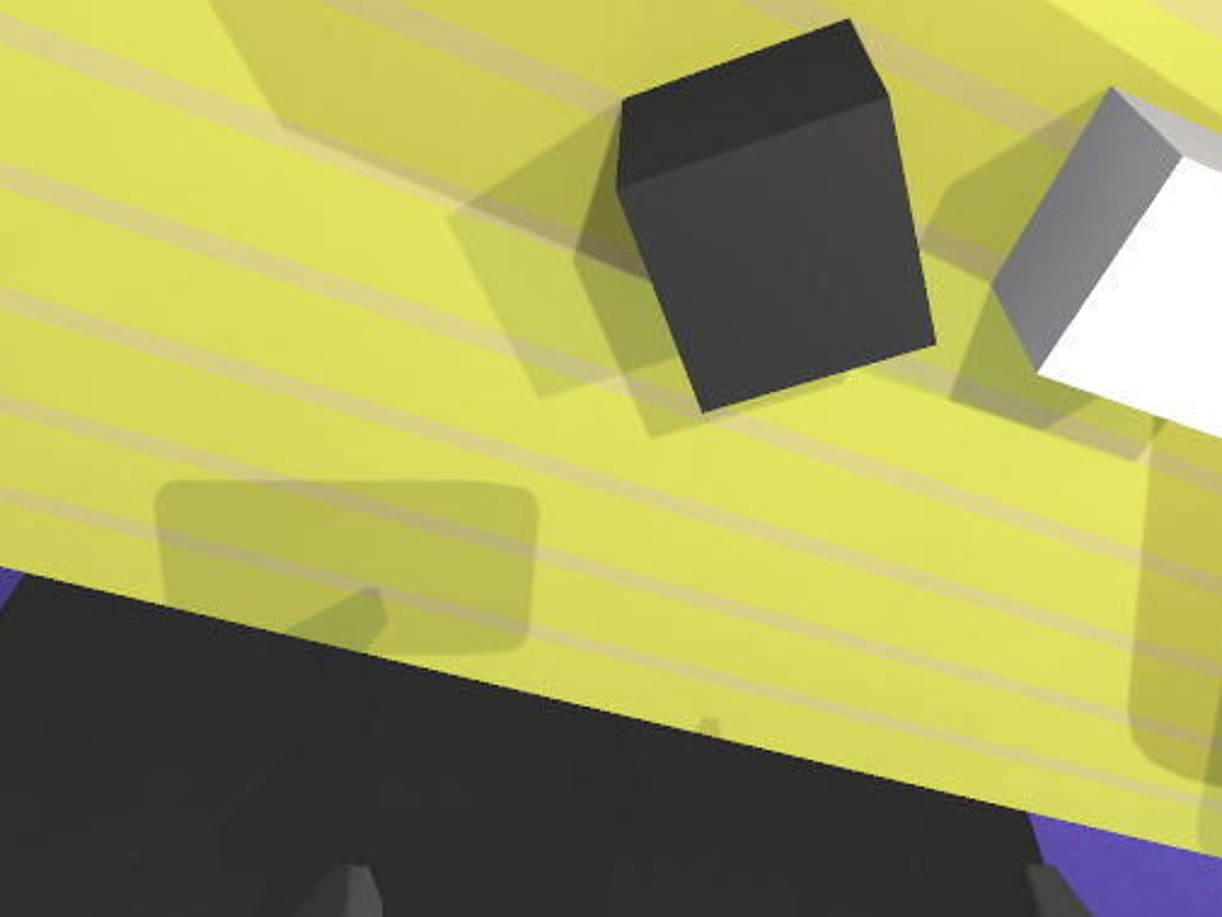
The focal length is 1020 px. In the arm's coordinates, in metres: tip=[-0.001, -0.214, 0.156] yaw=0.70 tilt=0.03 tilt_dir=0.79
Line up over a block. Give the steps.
Block: pixel (1186, 272)
Going straight down, the gripper lands at: (678, 316)
Gap right in the picture: about 0.086 m
Gap up in the picture: about 0.027 m
Picture right, in the arm's axes = (cos(yaw), sin(yaw)) = (cos(0.70), sin(0.70)) = (0.765, 0.644)
Picture up, in the arm's axes = (-sin(yaw), cos(yaw)) = (-0.644, 0.765)
Move = gap right * picture right + gap up * picture up = 0.086 * (0.765, 0.644) + 0.027 * (-0.644, 0.765) = (0.048, 0.076) m
New position = tip + move = (-0.001, -0.214) + (0.048, 0.076) = (0.047, -0.138) m
Distance to move = sqrt(0.048^2 + 0.076^2) = 0.090 m
Lined up to begin with (within 0.02 m)? 0.090 >= 0.02, so no
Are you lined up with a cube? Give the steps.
Cube: pixel (775, 216)
Going straight down, the gripper lands at: (678, 316)
Gap right in the picture: about 0.014 m
Gap up in the picture: about 0.039 m
Picture right, in the arm's axes = (cos(yaw), sin(yaw)) = (cos(0.70), sin(0.70)) = (0.765, 0.644)
Picture up, in the arm's axes = (-sin(yaw), cos(yaw)) = (-0.644, 0.765)
Move = gap right * picture right + gap up * picture up = 0.014 * (0.765, 0.644) + 0.039 * (-0.644, 0.765) = (-0.014, 0.039) m
New position = tip + move = (-0.001, -0.214) + (-0.014, 0.039) = (-0.015, -0.175) m
Distance to move = sqrt((-0.014)^2 + 0.039^2) = 0.041 m
Lined up (within 0.02 m)? 0.041 >= 0.02, so no
